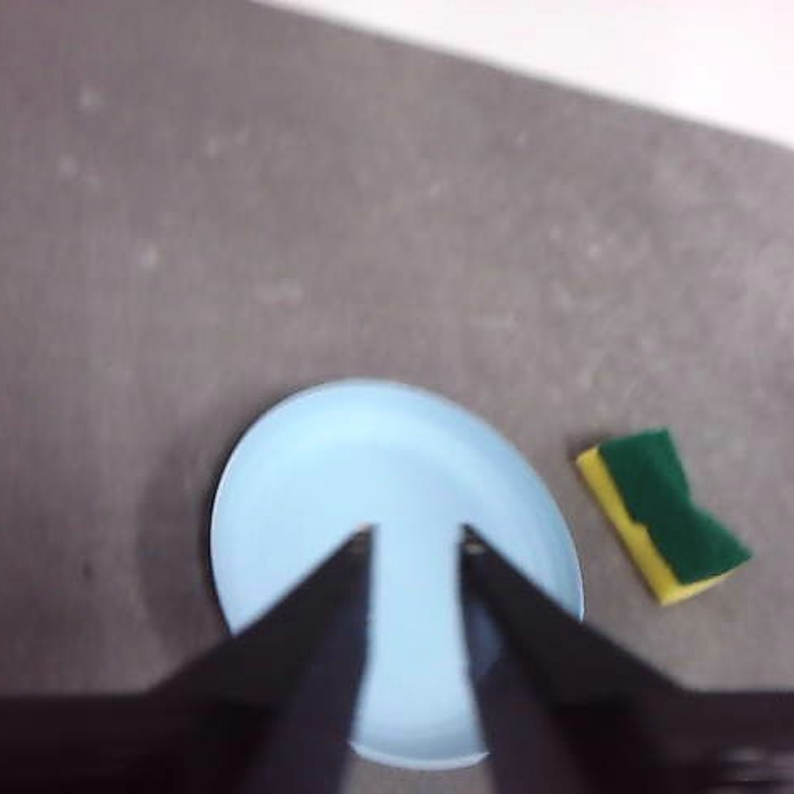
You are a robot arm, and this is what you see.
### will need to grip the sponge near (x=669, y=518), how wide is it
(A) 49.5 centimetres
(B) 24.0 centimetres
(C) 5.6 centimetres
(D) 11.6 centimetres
C

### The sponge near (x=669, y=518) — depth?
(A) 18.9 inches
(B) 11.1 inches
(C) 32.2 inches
A

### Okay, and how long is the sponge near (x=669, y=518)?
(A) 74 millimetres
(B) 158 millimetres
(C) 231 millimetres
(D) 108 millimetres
D

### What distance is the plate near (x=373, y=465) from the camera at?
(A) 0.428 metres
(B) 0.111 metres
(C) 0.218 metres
A

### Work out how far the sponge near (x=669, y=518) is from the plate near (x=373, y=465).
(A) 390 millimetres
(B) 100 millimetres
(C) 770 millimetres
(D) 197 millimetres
D

